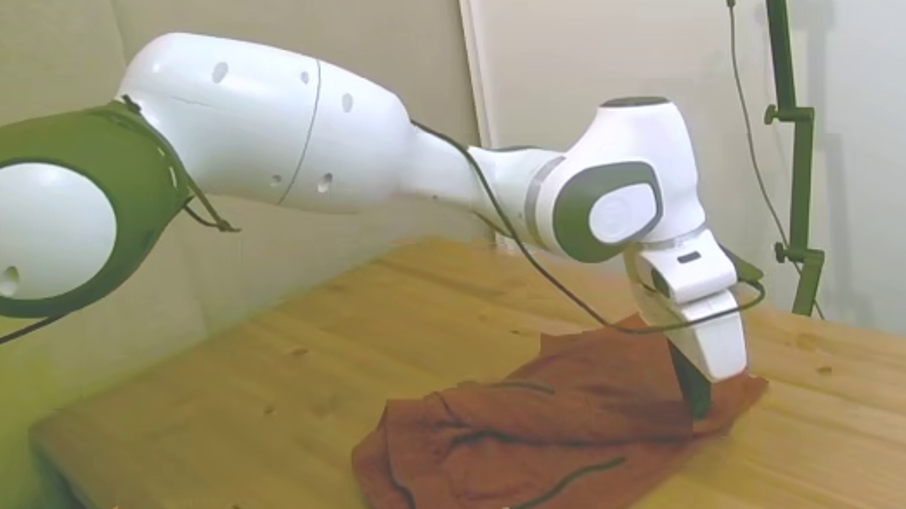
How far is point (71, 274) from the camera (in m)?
0.338
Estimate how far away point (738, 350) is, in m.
0.596
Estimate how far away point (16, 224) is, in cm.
32.1
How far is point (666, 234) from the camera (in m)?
0.625
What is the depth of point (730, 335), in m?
0.593
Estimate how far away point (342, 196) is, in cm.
46.9
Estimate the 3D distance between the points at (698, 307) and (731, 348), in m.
0.046
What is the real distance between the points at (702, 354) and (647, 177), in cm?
16.4
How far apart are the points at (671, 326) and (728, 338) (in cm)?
8.8
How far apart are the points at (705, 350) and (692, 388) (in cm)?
12.1
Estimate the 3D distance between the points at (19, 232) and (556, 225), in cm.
36.2
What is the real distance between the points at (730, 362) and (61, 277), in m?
0.500
